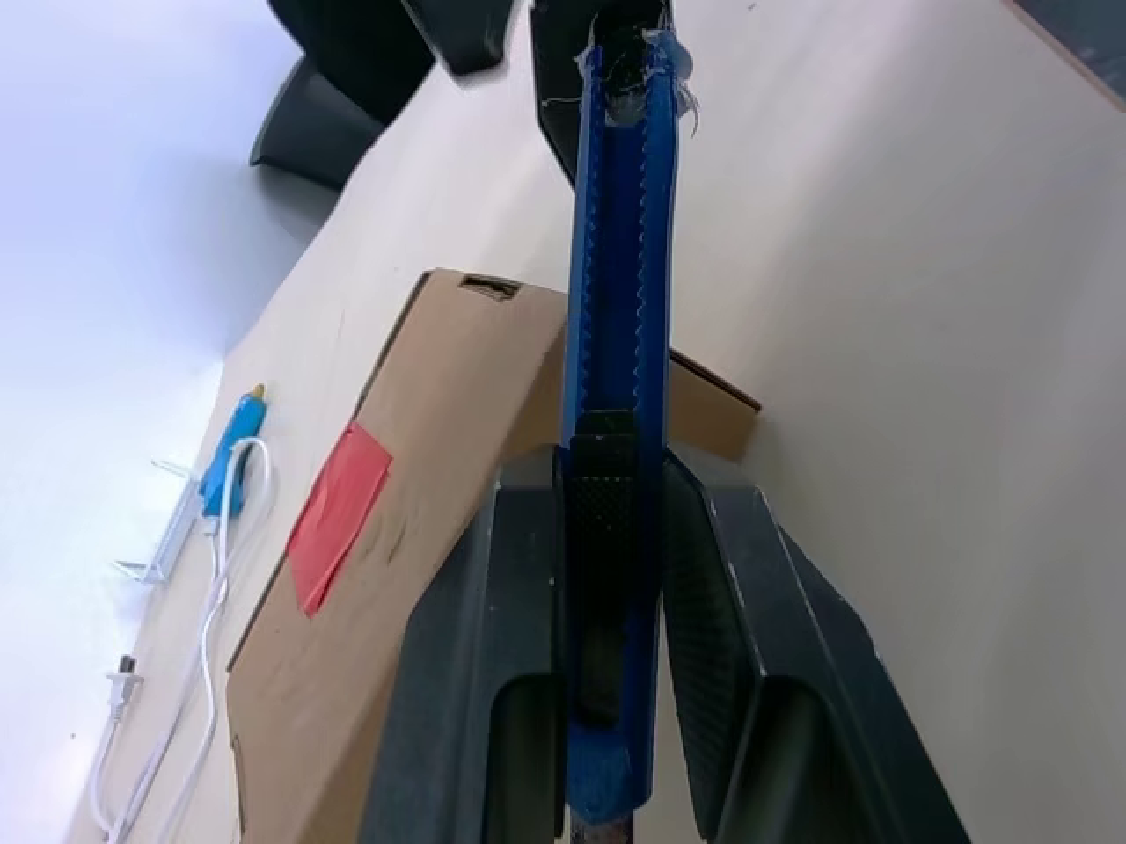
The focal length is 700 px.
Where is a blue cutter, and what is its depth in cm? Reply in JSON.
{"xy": [618, 336], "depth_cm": 9.7}
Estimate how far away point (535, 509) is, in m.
0.075
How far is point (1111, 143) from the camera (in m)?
0.147
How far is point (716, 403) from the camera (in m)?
0.173
